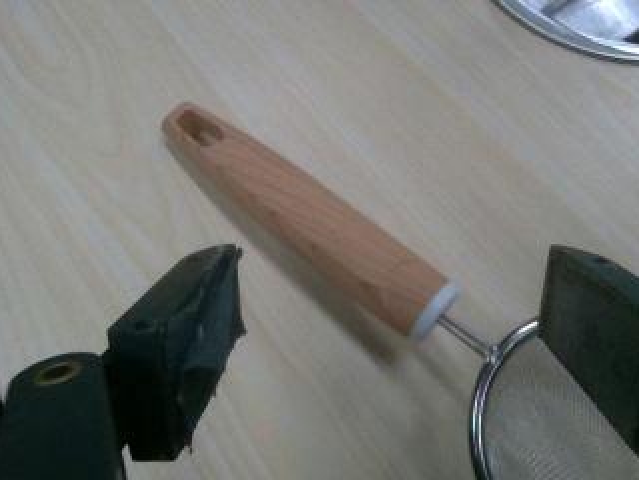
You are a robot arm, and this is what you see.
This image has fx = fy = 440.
Need the closer of the spot at pixel (x=354, y=87) and the spot at pixel (x=628, y=381) to the camera. Return JSON.
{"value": "spot at pixel (x=628, y=381)"}

Under 9 cm from the camera, the spot at pixel (x=422, y=91)? Return JSON.
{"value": false}

Camera distance of the spot at pixel (x=624, y=351) (centimetres)? Return JSON.
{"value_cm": 7.0}

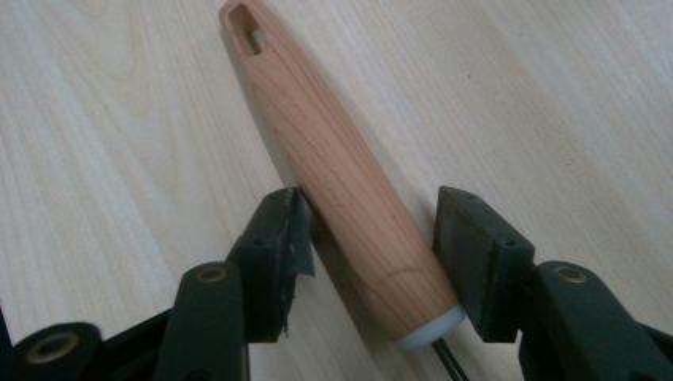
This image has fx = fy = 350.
Need the closer of the spot at pixel (x=203, y=145) and the wooden handle @ (x=342, y=181) to the camera. Return JSON.
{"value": "wooden handle @ (x=342, y=181)"}

Under 7 cm from the camera, the spot at pixel (x=607, y=253)? Return JSON.
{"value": false}

Camera distance of the spot at pixel (x=384, y=286) (centimetres)? Return JSON.
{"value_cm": 7.5}

